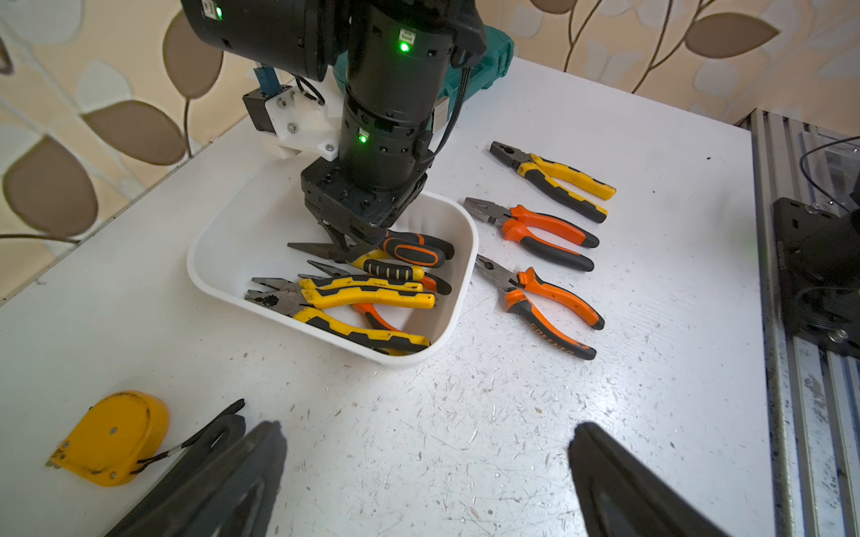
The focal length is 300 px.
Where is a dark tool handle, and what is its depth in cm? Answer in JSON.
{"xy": [521, 306], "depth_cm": 29.9}
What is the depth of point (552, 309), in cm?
31.9
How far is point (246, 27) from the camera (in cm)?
15.8
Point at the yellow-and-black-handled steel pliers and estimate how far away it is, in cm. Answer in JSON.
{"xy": [539, 170], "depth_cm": 39.5}
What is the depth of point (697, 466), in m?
0.254
